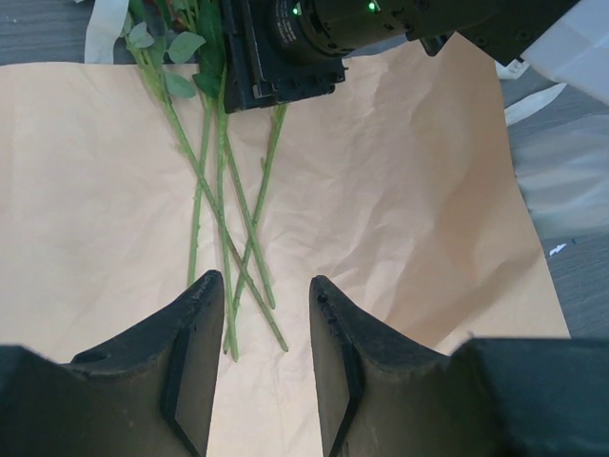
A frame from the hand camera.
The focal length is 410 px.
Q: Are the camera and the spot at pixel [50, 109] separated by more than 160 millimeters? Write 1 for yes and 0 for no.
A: 1
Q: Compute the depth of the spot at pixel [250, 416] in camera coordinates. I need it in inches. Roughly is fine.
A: 15 inches
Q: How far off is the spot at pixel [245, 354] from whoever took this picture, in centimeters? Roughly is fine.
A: 39 centimeters
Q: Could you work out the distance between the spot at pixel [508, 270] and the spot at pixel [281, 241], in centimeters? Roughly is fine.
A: 20 centimeters
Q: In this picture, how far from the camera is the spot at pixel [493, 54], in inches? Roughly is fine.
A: 7 inches
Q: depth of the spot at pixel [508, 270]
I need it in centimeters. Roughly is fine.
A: 31 centimeters
